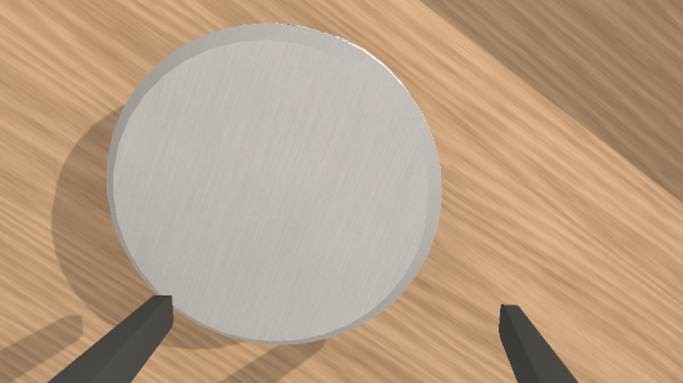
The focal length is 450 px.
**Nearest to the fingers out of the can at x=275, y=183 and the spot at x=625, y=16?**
The can at x=275, y=183.

